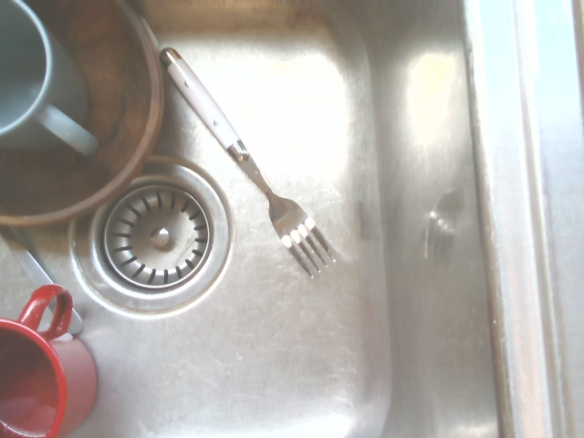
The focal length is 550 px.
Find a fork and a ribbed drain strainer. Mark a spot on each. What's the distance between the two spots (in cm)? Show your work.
Fork: pixel (295, 227), depth ≈ 40.6 cm
Ribbed drain strainer: pixel (157, 227), depth ≈ 42.1 cm
Offset across the image ≈ 10.5 cm
Depth offset = 42.1 - 40.6 = 1.5 cm
Straight-line distance = √(offset across the image² + depth offset²) = √(10.5² + 1.5²) = 10.6 cm
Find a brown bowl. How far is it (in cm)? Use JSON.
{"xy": [53, 186], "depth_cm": 39.8}
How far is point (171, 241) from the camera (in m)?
0.419
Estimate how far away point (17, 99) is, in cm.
39.6
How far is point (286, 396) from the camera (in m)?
0.398
